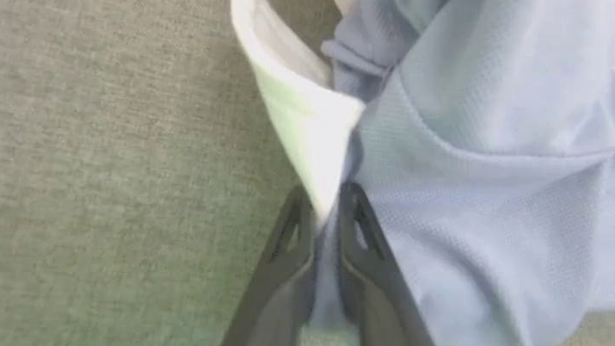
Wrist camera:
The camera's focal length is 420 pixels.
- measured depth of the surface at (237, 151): 123 millimeters
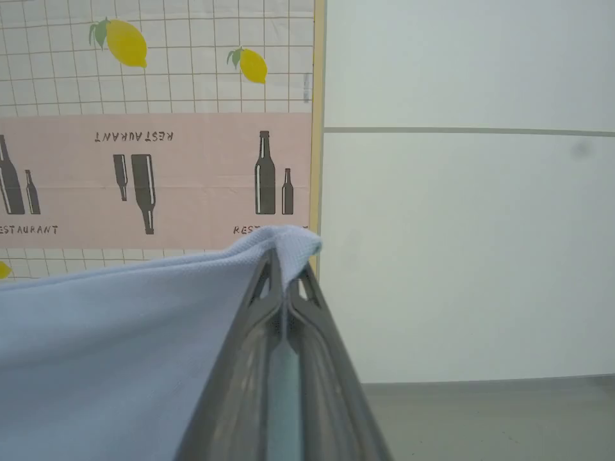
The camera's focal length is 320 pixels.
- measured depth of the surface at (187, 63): 665 millimeters
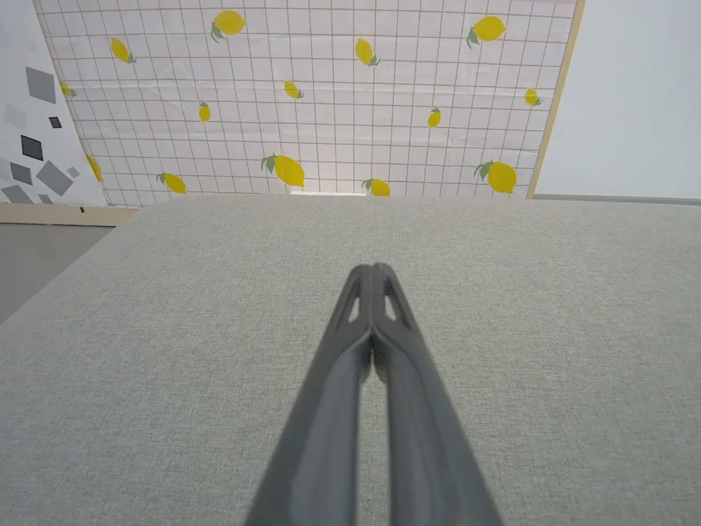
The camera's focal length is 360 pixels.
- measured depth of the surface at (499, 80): 804 millimeters
